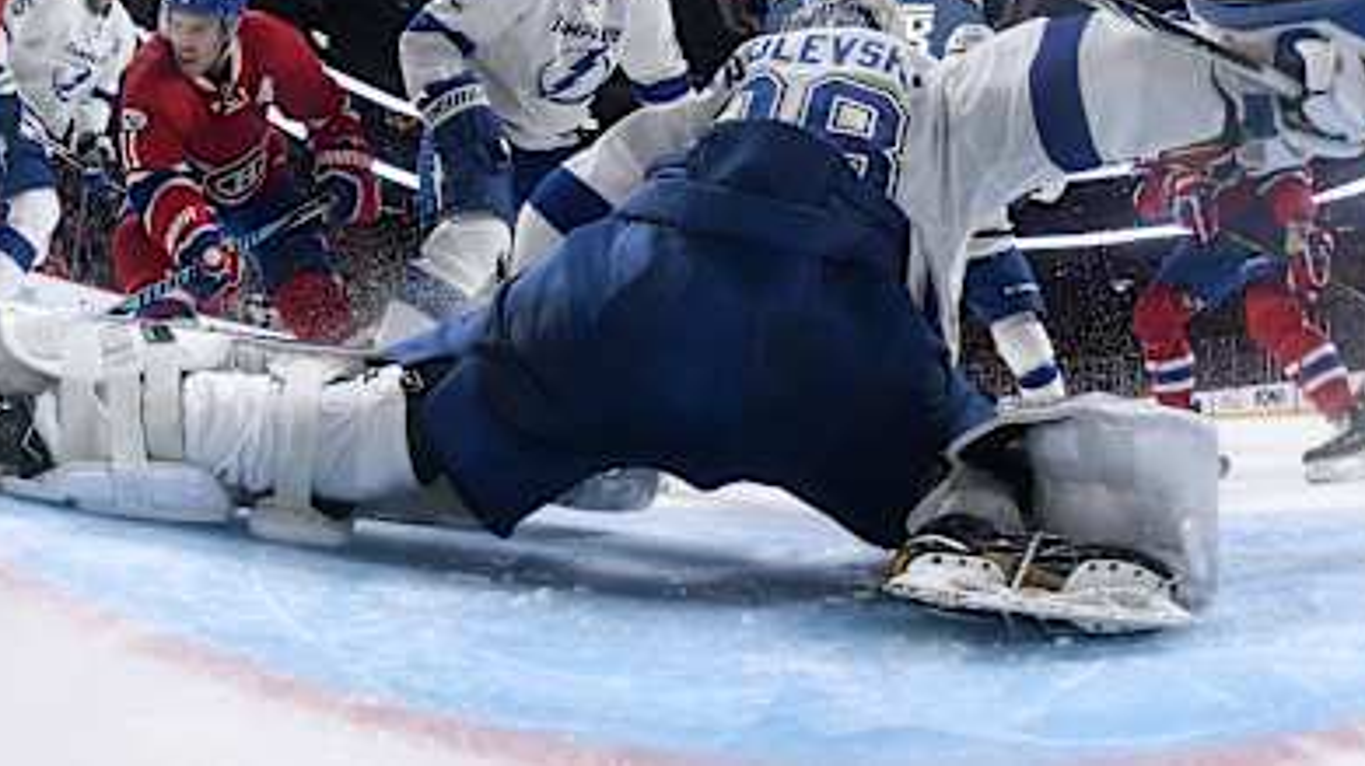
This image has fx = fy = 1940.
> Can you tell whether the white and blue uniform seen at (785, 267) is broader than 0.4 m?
yes
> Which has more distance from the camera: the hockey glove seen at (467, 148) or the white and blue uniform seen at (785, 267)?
The hockey glove, it's more distant.
